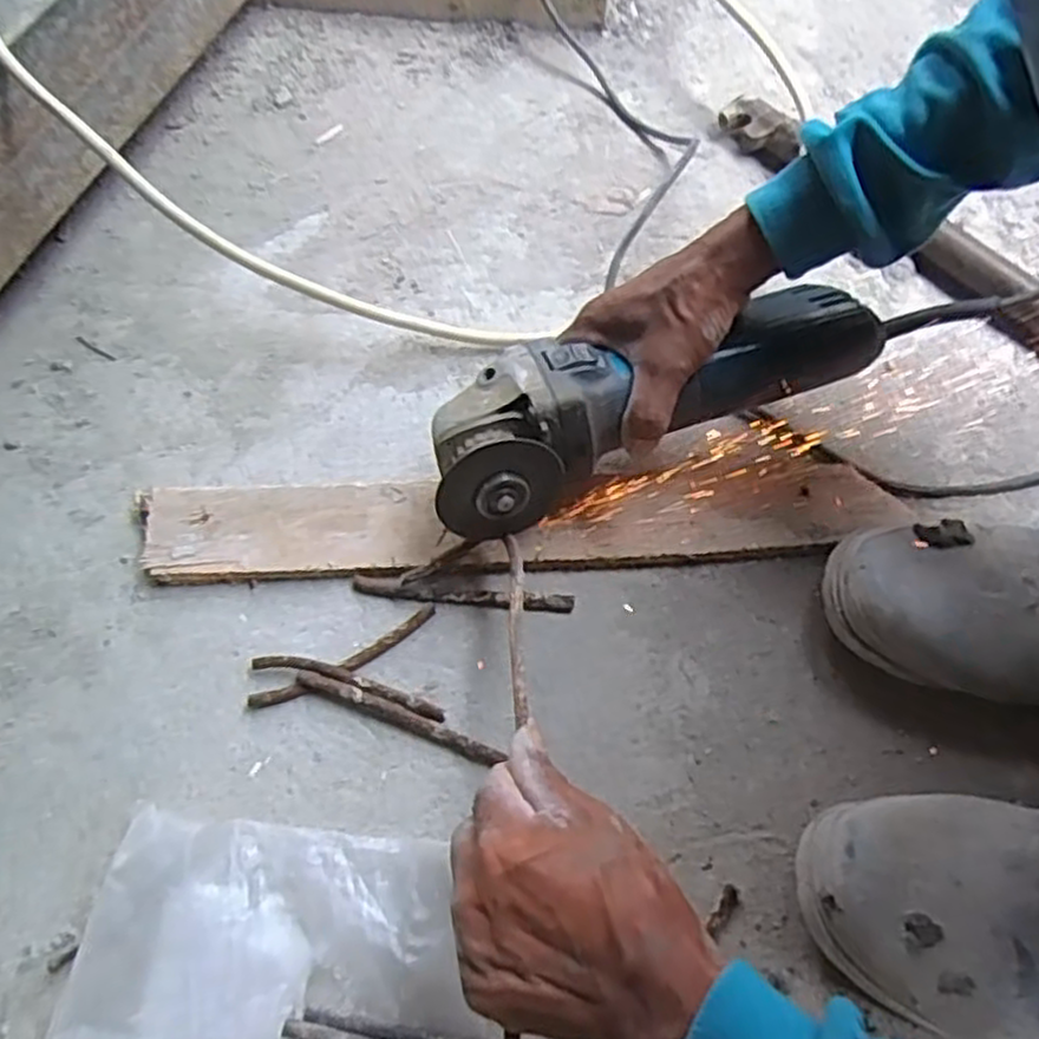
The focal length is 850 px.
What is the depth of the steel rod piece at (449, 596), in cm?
50.6
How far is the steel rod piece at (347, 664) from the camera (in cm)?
49.0
